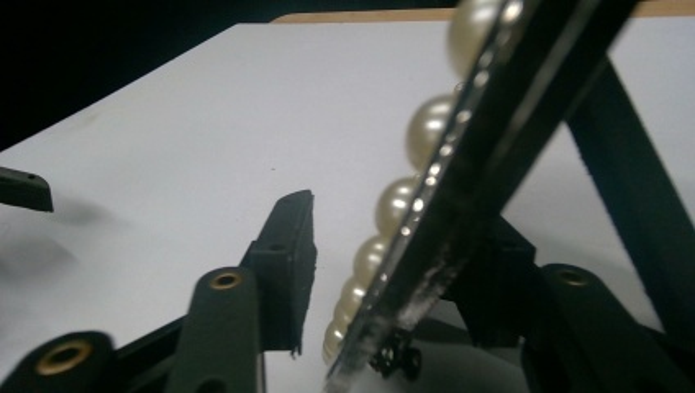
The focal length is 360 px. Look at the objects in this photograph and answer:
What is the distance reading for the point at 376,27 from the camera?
404 mm

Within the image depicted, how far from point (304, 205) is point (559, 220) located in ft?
0.43

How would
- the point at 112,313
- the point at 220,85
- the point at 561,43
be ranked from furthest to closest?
1. the point at 220,85
2. the point at 112,313
3. the point at 561,43

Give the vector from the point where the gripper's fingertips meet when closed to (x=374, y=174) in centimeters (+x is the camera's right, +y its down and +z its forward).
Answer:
(0.8, -2.0, 10.4)

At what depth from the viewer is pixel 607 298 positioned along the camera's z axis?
0.06m

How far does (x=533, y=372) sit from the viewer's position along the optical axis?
6.8 centimetres

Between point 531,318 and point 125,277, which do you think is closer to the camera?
point 531,318

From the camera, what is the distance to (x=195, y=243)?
20.5 centimetres

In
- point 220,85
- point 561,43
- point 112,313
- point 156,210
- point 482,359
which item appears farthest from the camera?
point 220,85

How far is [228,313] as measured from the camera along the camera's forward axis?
0.06 metres

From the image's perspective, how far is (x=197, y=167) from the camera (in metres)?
0.26

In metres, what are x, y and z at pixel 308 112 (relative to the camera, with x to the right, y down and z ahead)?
(-0.031, -0.068, 0.290)

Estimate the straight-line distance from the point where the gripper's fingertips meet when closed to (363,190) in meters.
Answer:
0.10

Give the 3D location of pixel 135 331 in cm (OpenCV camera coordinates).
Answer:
(-10.1, 6.5, 16.8)

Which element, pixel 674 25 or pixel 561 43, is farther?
pixel 674 25

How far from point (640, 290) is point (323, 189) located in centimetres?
15.5

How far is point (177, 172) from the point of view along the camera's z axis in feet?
0.86

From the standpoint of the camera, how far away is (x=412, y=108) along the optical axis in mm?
261

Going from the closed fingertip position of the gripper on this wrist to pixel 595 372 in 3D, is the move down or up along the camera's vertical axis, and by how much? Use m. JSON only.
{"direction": "down", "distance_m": 0.017}

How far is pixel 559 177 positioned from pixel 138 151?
31.2 cm

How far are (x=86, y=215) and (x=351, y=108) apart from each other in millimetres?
206

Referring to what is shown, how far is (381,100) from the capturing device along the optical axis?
27.9cm

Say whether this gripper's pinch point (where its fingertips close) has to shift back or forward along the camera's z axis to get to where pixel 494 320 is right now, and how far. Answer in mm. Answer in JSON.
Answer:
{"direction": "back", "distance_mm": 36}

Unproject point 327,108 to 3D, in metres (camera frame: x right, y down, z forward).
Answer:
(-0.016, -0.071, 0.288)

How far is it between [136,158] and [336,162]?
0.583 feet

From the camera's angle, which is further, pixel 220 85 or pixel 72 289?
pixel 220 85
